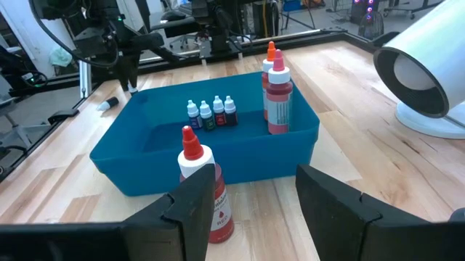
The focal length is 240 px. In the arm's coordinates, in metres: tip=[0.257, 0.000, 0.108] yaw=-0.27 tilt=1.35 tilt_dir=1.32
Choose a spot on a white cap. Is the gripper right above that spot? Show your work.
White cap: at (229, 107)
Going straight down, the gripper lands: below the image
Gap right in the image ≈ -0.023 m
Gap up in the image ≈ 0.249 m
Image right, in the arm's axes = (cos(yaw), sin(yaw)) = (cos(-0.27), sin(-0.27)) = (0.964, -0.267)
Image up, in the arm's axes = (-sin(yaw), cos(yaw)) = (0.267, 0.964)
Move = gap right · image right + gap up · image up = -0.023 · (0.964, -0.267) + 0.249 · (0.267, 0.964) = (0.044, 0.246) m
New position = tip + move = (0.257, 0.000) + (0.044, 0.246) = (0.301, 0.246) m
Distance to move = √(0.044² + 0.246²) = 0.250 m
Lined up (within 0.02 m)? 0.250 ≥ 0.02, so no
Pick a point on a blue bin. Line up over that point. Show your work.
Blue bin: at (154, 122)
Going straight down, the gripper lands: below the image
Gap right in the image ≈ -0.162 m
Gap up in the image ≈ 0.279 m
Image right, in the arm's axes = (cos(yaw), sin(yaw)) = (cos(-0.27), sin(-0.27)) = (0.964, -0.267)
Image up, in the arm's axes = (-sin(yaw), cos(yaw)) = (0.267, 0.964)
Move = gap right · image right + gap up · image up = -0.162 · (0.964, -0.267) + 0.279 · (0.267, 0.964) = (-0.082, 0.312) m
New position = tip + move = (0.257, 0.000) + (-0.082, 0.312) = (0.175, 0.312) m
Distance to move = √((-0.082)² + 0.312²) = 0.323 m
Lined up to begin with (within 0.02 m)? 0.323 ≥ 0.02, so no
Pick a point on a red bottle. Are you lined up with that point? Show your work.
Red bottle: at (280, 85)
Going straight down, the gripper lands: below the image
Gap right in the image ≈ 0.046 m
Gap up in the image ≈ 0.202 m
Image right, in the arm's axes = (cos(yaw), sin(yaw)) = (cos(-0.27), sin(-0.27)) = (0.964, -0.267)
Image up, in the arm's axes = (-sin(yaw), cos(yaw)) = (0.267, 0.964)
Move = gap right · image right + gap up · image up = 0.046 · (0.964, -0.267) + 0.202 · (0.267, 0.964) = (0.098, 0.182) m
New position = tip + move = (0.257, 0.000) + (0.098, 0.182) = (0.355, 0.182) m
Distance to move = √(0.098² + 0.182²) = 0.207 m
Lined up (within 0.02 m)? 0.207 ≥ 0.02, so no
